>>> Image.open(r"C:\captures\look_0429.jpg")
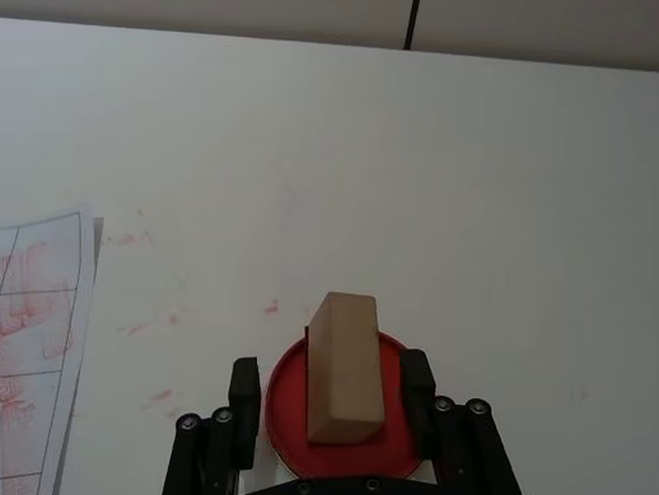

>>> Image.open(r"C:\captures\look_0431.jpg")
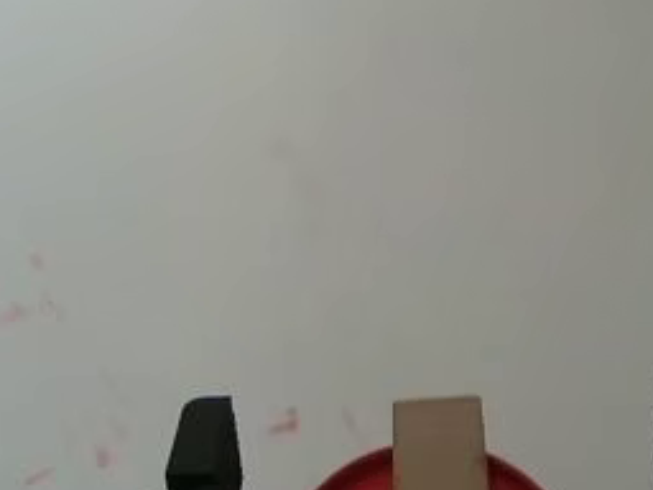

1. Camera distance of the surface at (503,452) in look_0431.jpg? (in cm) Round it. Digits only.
26
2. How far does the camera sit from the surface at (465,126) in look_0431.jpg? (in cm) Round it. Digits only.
32
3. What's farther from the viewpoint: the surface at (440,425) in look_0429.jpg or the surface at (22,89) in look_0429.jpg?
surface at (22,89) in look_0429.jpg
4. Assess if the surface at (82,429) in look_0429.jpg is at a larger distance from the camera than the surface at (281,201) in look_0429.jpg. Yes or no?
no
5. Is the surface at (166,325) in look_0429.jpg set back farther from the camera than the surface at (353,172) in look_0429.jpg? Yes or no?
no
